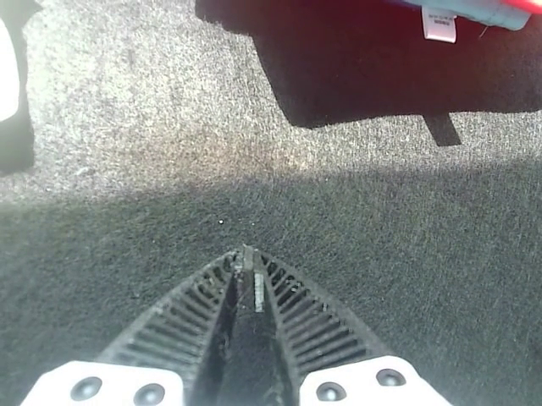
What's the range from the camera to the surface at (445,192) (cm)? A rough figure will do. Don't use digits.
eighteen centimetres

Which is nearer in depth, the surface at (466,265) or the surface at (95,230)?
the surface at (95,230)

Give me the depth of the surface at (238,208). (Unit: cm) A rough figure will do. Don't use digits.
sixteen centimetres

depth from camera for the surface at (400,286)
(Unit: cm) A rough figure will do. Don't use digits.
seventeen centimetres

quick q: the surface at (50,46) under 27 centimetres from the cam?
yes

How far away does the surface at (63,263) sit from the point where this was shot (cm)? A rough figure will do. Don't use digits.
fourteen centimetres

